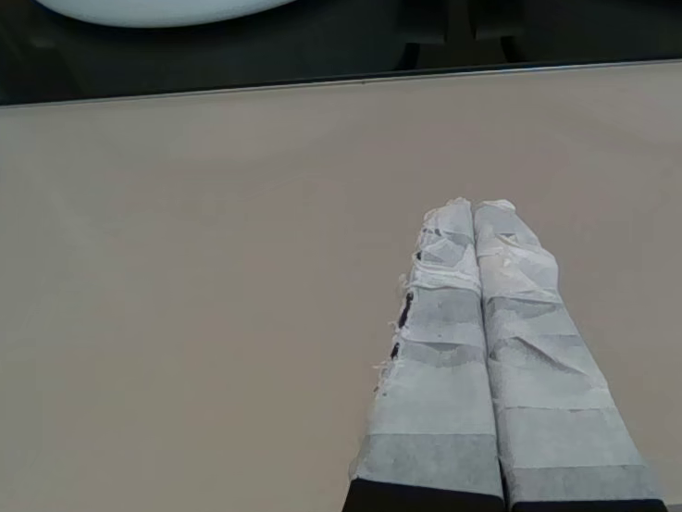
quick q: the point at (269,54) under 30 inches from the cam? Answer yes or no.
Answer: Yes.
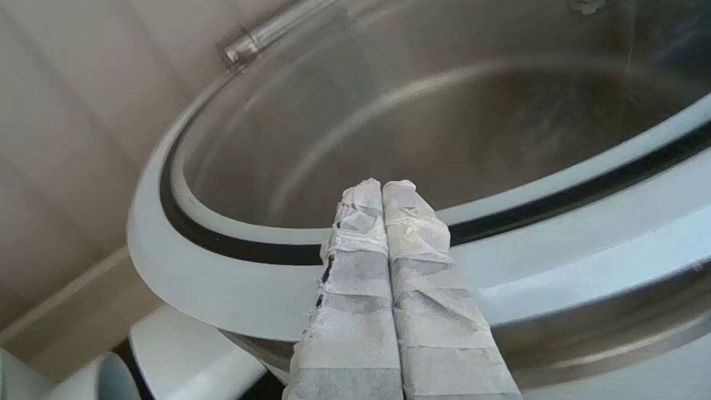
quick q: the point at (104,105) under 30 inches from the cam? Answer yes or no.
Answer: Yes.
